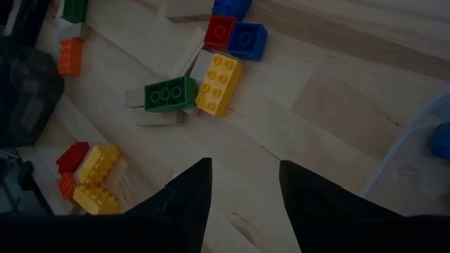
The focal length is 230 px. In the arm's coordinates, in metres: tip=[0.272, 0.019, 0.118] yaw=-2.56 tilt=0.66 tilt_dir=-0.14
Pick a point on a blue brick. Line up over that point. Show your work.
Blue brick: at (249, 34)
Going straight down, the gripper lands at: (305, 153)
Offset right in the picture ≈ -0.048 m
Offset up in the picture ≈ 0.123 m
Picture right, in the arm's axes = (cos(yaw), sin(yaw)) = (cos(-2.56), sin(-2.56)) = (-0.836, -0.549)
Picture up, in the arm's axes = (-sin(yaw), cos(yaw)) = (0.549, -0.836)
Move = offset right * picture right + offset up * picture up = -0.048 * (-0.836, -0.549) + 0.123 * (0.549, -0.836) = (0.108, -0.076) m
New position = tip + move = (0.272, 0.019) + (0.108, -0.076) = (0.380, -0.057) m
Distance to move = sqrt(0.108^2 + (-0.076)^2) = 0.132 m
Lined up before moving (within 0.02 m)? 0.132 >= 0.02, so no
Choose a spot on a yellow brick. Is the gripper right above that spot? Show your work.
Yellow brick: at (226, 70)
Going straight down, the gripper lands at: (305, 153)
Offset right in the picture ≈ -0.077 m
Offset up in the picture ≈ 0.089 m
Picture right, in the arm's axes = (cos(yaw), sin(yaw)) = (cos(-2.56), sin(-2.56)) = (-0.836, -0.549)
Picture up, in the arm's axes = (-sin(yaw), cos(yaw)) = (0.549, -0.836)
Move = offset right * picture right + offset up * picture up = -0.077 * (-0.836, -0.549) + 0.089 * (0.549, -0.836) = (0.113, -0.032) m
New position = tip + move = (0.272, 0.019) + (0.113, -0.032) = (0.385, -0.013) m
Distance to move = sqrt(0.113^2 + (-0.032)^2) = 0.117 m
Lined up (within 0.02 m)? 0.117 >= 0.02, so no
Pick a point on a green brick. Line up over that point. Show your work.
Green brick: at (171, 95)
Going straight down, the gripper lands at: (305, 153)
Offset right in the picture ≈ -0.139 m
Offset up in the picture ≈ 0.065 m
Picture right, in the arm's axes = (cos(yaw), sin(yaw)) = (cos(-2.56), sin(-2.56)) = (-0.836, -0.549)
Picture up, in the arm's axes = (-sin(yaw), cos(yaw)) = (0.549, -0.836)
Move = offset right * picture right + offset up * picture up = -0.139 * (-0.836, -0.549) + 0.065 * (0.549, -0.836) = (0.152, 0.022) m
New position = tip + move = (0.272, 0.019) + (0.152, 0.022) = (0.424, 0.041) m
Distance to move = sqrt(0.152^2 + 0.022^2) = 0.154 m
Lined up before moving (within 0.02 m)? 0.154 >= 0.02, so no
